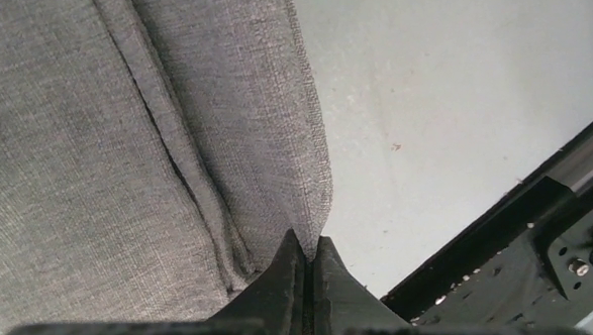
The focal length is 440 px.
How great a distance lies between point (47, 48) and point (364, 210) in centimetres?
13.9

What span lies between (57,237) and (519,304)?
26.0 centimetres

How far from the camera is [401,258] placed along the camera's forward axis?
0.736ft

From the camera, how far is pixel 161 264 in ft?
0.580

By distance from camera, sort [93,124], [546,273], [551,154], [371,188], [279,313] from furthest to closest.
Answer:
[546,273], [551,154], [371,188], [93,124], [279,313]

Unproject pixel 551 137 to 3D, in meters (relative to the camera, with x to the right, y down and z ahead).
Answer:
(0.133, -0.016, 0.221)

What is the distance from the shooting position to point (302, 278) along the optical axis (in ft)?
0.334

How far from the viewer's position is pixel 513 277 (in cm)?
25.5

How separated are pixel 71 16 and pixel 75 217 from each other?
0.070 meters

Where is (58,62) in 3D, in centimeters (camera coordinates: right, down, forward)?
(-7.5, -3.3, 14.2)

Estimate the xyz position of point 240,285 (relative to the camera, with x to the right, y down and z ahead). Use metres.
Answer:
(-0.024, 0.052, 0.190)

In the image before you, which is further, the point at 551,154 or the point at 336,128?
the point at 551,154

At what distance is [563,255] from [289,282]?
222 millimetres

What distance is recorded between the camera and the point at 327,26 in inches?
6.44

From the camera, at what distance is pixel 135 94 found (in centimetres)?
15.3

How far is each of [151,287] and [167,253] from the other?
0.017m

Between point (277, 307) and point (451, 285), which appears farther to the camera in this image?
point (451, 285)

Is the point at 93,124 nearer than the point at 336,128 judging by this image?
Yes

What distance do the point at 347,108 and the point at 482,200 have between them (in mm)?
99

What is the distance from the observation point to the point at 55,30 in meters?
0.139

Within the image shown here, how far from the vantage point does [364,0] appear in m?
0.164

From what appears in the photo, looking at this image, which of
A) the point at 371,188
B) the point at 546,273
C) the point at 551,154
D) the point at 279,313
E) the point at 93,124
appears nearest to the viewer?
the point at 279,313

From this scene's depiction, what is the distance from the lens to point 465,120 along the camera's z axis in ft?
0.656
